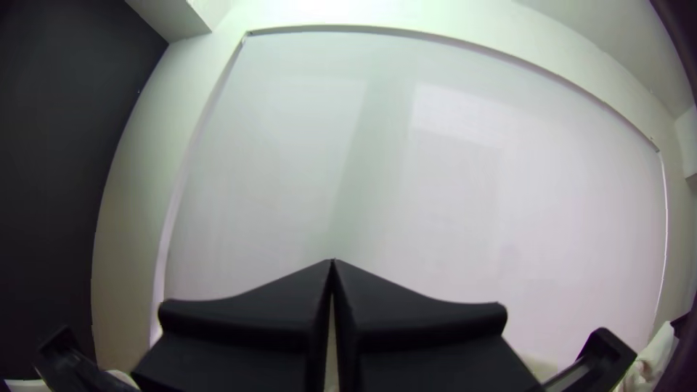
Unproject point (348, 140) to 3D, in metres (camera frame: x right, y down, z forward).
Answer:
(0.043, -0.145, 0.589)

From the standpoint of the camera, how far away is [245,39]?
761 millimetres

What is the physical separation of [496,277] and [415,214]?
246 millimetres

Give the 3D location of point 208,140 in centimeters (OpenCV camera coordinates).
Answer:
(-37.3, -18.4, 68.5)

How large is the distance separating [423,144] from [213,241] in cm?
58.6

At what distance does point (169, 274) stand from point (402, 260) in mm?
666

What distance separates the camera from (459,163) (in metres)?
0.521

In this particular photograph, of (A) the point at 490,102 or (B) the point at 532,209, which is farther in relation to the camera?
(A) the point at 490,102

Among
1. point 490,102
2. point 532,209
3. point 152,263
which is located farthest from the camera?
point 152,263

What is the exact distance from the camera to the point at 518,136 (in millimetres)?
495

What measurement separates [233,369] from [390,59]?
2.439ft

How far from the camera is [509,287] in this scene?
0.439 meters

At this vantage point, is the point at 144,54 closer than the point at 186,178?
No

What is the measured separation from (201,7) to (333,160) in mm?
907

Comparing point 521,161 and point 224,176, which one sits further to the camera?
point 224,176

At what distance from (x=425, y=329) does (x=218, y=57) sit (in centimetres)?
102.2

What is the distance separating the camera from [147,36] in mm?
771

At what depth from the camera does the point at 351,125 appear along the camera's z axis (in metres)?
0.595

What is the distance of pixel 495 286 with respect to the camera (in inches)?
17.69

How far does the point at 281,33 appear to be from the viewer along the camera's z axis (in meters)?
0.728

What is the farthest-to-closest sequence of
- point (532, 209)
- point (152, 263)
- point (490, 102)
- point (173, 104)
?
1. point (173, 104)
2. point (152, 263)
3. point (490, 102)
4. point (532, 209)

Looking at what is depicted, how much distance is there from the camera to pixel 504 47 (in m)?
0.548

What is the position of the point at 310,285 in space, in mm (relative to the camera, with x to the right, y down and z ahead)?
(-6, 24, 69)
